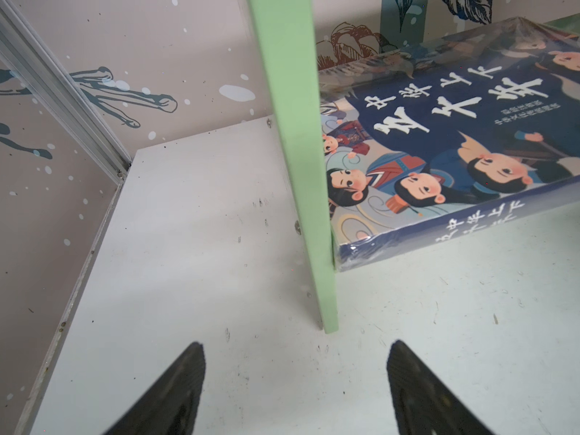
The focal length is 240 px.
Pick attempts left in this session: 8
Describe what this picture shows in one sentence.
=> A gripper's two dark fingers reach over a scuffed white surface with a light green upright bar and a dark blue box decorated with cartoon people.
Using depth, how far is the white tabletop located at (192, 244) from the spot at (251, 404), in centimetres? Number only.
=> 19.1
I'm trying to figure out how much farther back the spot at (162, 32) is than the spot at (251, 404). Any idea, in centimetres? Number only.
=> 17.2
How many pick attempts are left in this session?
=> 8 pick attempts
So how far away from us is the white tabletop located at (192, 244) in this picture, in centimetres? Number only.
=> 33.0
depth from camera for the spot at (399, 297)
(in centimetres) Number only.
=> 24.3
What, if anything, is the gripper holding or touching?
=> The gripper isn't holding anything.
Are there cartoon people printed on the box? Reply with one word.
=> Yes
